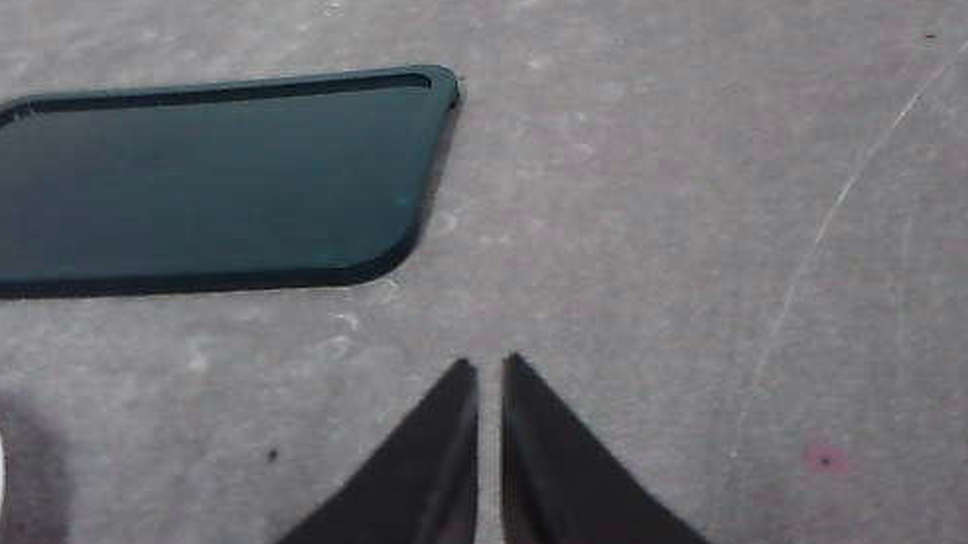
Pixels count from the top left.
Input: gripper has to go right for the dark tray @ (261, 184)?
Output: no
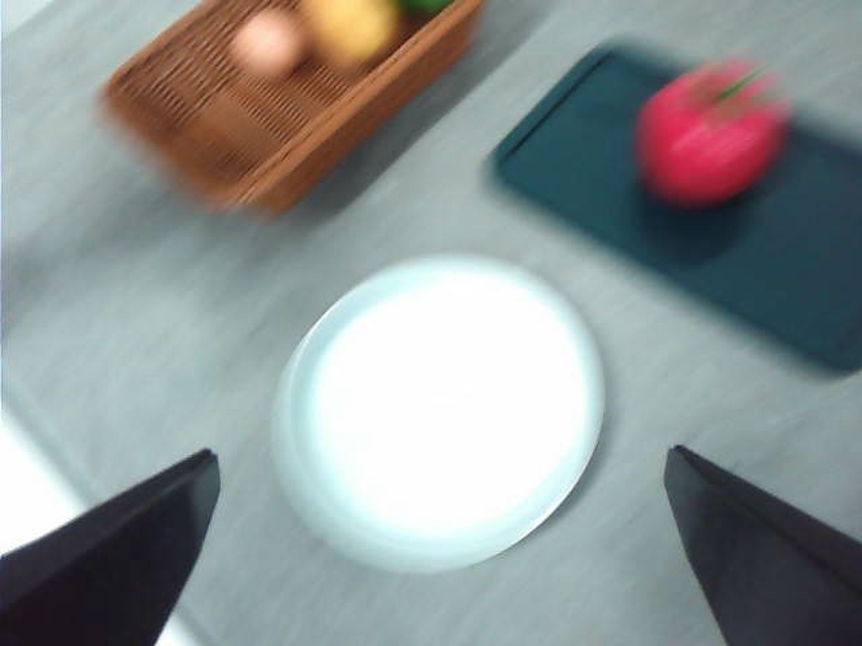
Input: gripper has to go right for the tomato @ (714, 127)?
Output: yes
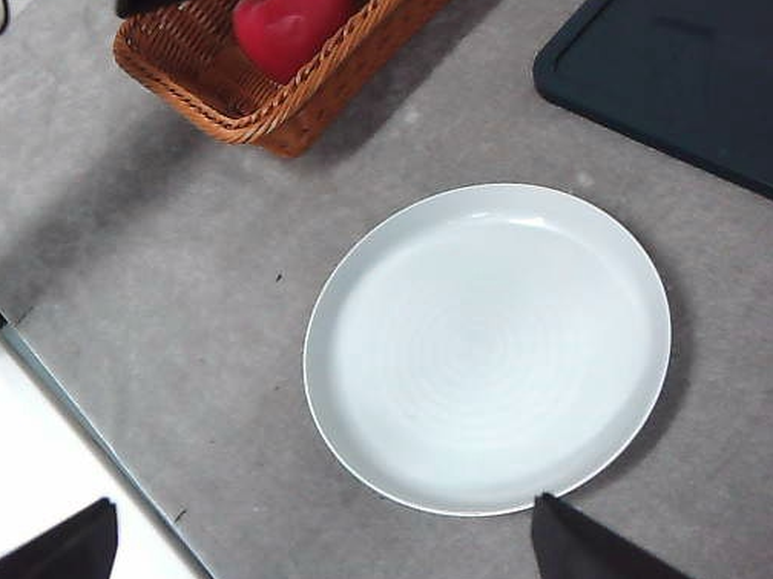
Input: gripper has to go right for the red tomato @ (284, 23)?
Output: no
